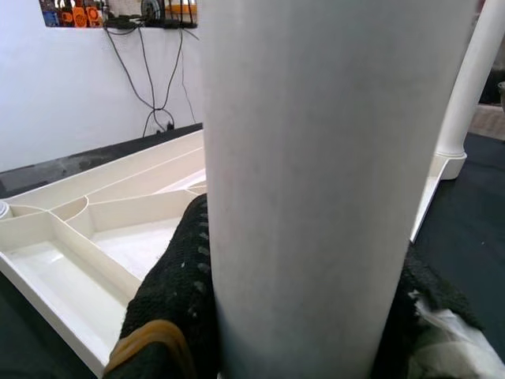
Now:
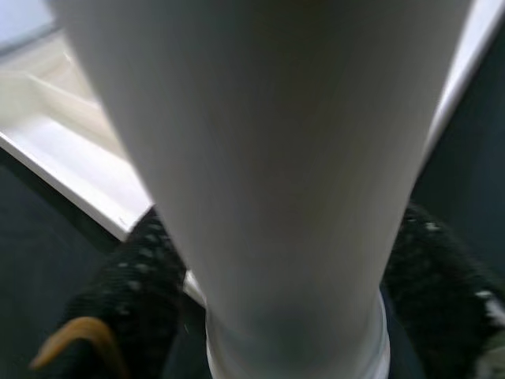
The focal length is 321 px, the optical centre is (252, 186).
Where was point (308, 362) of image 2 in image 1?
out of view
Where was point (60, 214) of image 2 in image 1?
[47, 335]
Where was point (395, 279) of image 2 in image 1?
on the gripper
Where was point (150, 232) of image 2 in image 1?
on the gripper
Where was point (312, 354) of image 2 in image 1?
out of view
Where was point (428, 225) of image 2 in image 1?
on the gripper
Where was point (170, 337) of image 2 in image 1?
on the gripper
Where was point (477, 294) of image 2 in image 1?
on the gripper
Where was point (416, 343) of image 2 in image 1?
on the gripper
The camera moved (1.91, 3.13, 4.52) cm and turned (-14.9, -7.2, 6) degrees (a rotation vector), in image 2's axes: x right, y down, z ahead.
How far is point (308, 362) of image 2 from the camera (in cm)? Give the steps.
Same point in image 1: out of view, so can't triangulate
Estimated depth: about 7.1 cm
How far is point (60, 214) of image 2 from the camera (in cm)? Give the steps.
Same point in image 1: (47, 335)
Lens distortion: small
Without the rotation = (47, 335) rotated by (14.9, 7.2, -6) degrees = (124, 252)
Disparity in x = 124 - 60 = 64 px
Pixels from centre = 124 - 252 = -128 px
Depth = (focal length * move right - pixels from centre * move ahead) / disparity = (321 * 1.91 - (-128) * 4.52) / 64 = (613.11 - (-578.56)) / 64 = 1191.67 / 64 = 18.6 cm
